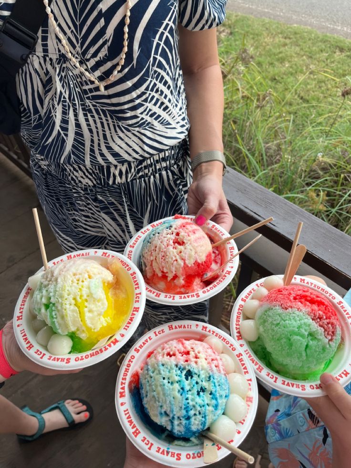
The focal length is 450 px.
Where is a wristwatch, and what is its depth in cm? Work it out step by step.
Location: (208, 159)
Opposite edges: (191, 160), (225, 157)
Span in pixels = √((225 − 191)² + (160 − 157)²) = 34 px
Actual span ≈ 5.8 cm
Distance = focal length × actual span / span in pixels = 450 × 5.8 / 34 = 76.8 cm
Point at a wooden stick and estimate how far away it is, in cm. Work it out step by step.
Location: (243, 232)
Opposite edges: (212, 246), (273, 218)
Span in pixels = √((273 − 212)² + (246 − 218)²) = 67 px
Actual span ≈ 10.0 cm
Distance = focal length × actual span / span in pixels = 450 × 10.0 / 67 = 67.2 cm
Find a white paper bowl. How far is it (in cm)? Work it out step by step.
Location: (134, 419)
Opposite edges: (152, 459), (204, 324)
Span in pixels = √((204 − 152)² + (459 − 324)²) = 145 px
Actual span ≈ 19.2 cm
Distance = focal length × actual span / span in pixels = 450 × 19.2 / 145 = 59.6 cm
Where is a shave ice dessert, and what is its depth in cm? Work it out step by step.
Location: (189, 391)
Opposite edges: (129, 384), (244, 398)
Span in pixels = √((244 − 129)² + (398 − 384)²) = 116 px
Actual span ≈ 15.2 cm
Distance = focal length × actual span / span in pixels = 450 × 15.2 / 116 = 59.0 cm
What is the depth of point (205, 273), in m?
0.727
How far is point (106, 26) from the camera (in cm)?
59.3
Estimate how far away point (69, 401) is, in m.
1.040
